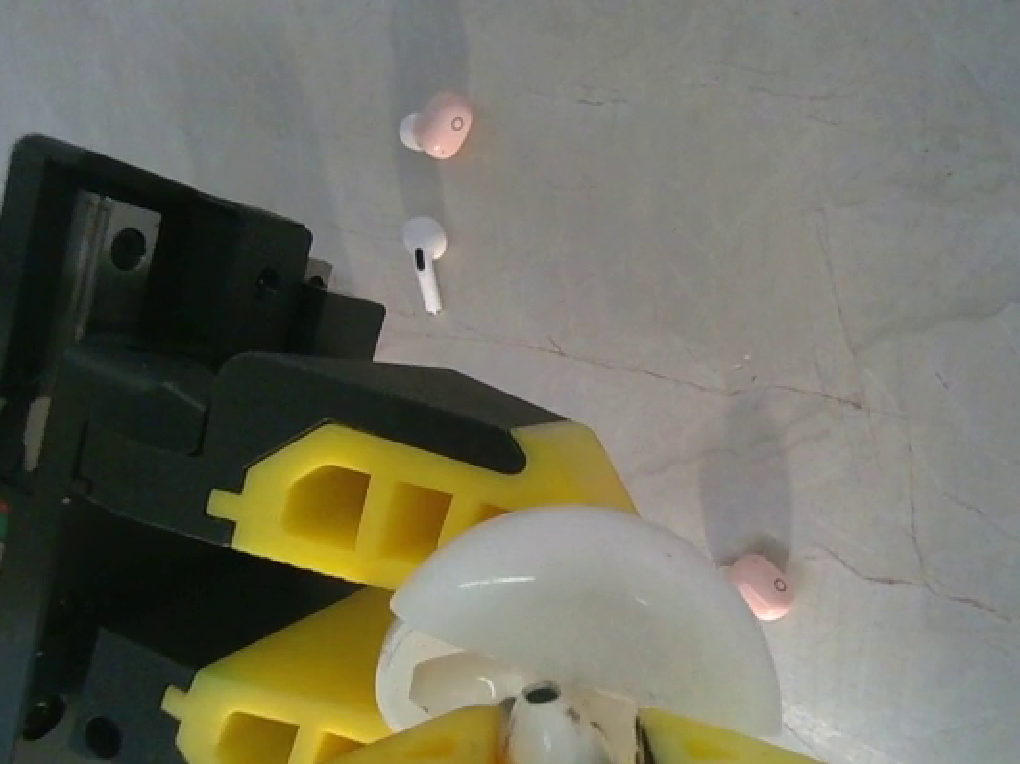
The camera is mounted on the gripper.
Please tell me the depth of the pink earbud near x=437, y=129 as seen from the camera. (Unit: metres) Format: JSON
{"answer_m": 0.25}
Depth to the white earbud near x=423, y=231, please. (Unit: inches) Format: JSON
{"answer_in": 10}
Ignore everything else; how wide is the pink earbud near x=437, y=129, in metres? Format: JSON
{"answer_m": 0.02}
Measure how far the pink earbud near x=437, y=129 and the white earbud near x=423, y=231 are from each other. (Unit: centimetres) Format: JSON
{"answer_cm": 3}
